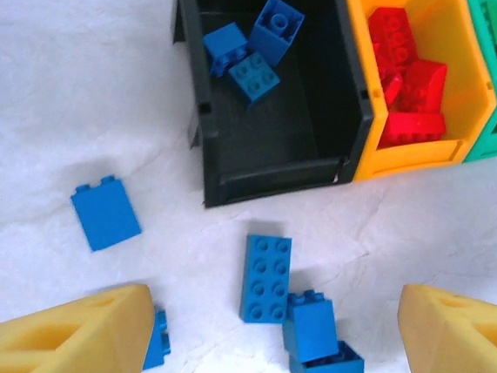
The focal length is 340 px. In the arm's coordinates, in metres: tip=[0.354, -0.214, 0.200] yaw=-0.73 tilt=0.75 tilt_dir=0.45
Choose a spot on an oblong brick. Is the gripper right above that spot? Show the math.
Oblong brick: pixel (266, 279)
Spot straight below the gripper: (195, 273)
Error right in the image ≈ 0.051 m
Error up in the image ≈ -0.004 m
Image right, in the arm's axes = (cos(yaw), sin(yaw)) = (cos(-0.73), sin(-0.73)) = (0.745, -0.667)
Image up, in the arm's axes = (-sin(yaw), cos(yaw)) = (0.667, 0.745)
Move = error right * image right + error up * image up = 0.051 * (0.745, -0.667) + (-0.004) * (0.667, 0.745) = (0.035, -0.037) m
Goal = tip + move = (0.354, -0.214) + (0.035, -0.037) = (0.389, -0.251) m
Length of the move = sqrt(0.035^2 + (-0.037)^2) = 0.051 m
Lined up (within 0.02 m)? 0.051 >= 0.02, so no
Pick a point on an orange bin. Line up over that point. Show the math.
Orange bin: pixel (453, 60)
Spot straight below the gripper: (195, 273)
Error right in the image ≈ 0.209 m
Error up in the image ≈ 0.179 m
Image right, in the arm's axes = (cos(yaw), sin(yaw)) = (cos(-0.73), sin(-0.73)) = (0.745, -0.667)
Image up, in the arm's axes = (-sin(yaw), cos(yaw)) = (0.667, 0.745)
Move = error right * image right + error up * image up = 0.209 * (0.745, -0.667) + 0.179 * (0.667, 0.745) = (0.275, -0.006) m
Goal = tip + move = (0.354, -0.214) + (0.275, -0.006) = (0.629, -0.220) m
Length of the move = sqrt(0.275^2 + (-0.006)^2) = 0.275 m
Lined up already (within 0.02 m)? 0.275 >= 0.02, so no
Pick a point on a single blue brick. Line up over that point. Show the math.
Single blue brick: pixel (104, 214)
Spot straight below the gripper: (195, 273)
Error right in the image ≈ -0.063 m
Error up in the image ≈ 0.039 m
Image right, in the arm's axes = (cos(yaw), sin(yaw)) = (cos(-0.73), sin(-0.73)) = (0.745, -0.667)
Image up, in the arm's axes = (-sin(yaw), cos(yaw)) = (0.667, 0.745)
Move = error right * image right + error up * image up = -0.063 * (0.745, -0.667) + 0.039 * (0.667, 0.745) = (-0.021, 0.071) m
Goal = tip + move = (0.354, -0.214) + (-0.021, 0.071) = (0.333, -0.143) m
Length of the move = sqrt((-0.021)^2 + 0.071^2) = 0.074 m
Lined up already (within 0.02 m)? 0.074 >= 0.02, so no
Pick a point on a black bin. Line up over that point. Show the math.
Black bin: pixel (288, 152)
Spot straight below the gripper: (195, 273)
Error right in the image ≈ 0.074 m
Error up in the image ≈ 0.100 m
Image right, in the arm's axes = (cos(yaw), sin(yaw)) = (cos(-0.73), sin(-0.73)) = (0.745, -0.667)
Image up, in the arm's axes = (-sin(yaw), cos(yaw)) = (0.667, 0.745)
Move = error right * image right + error up * image up = 0.074 * (0.745, -0.667) + 0.100 * (0.667, 0.745) = (0.122, 0.025) m
Goal = tip + move = (0.354, -0.214) + (0.122, 0.025) = (0.476, -0.189) m
Length of the move = sqrt(0.122^2 + 0.025^2) = 0.125 m
Lined up already (within 0.02 m)? 0.125 >= 0.02, so no
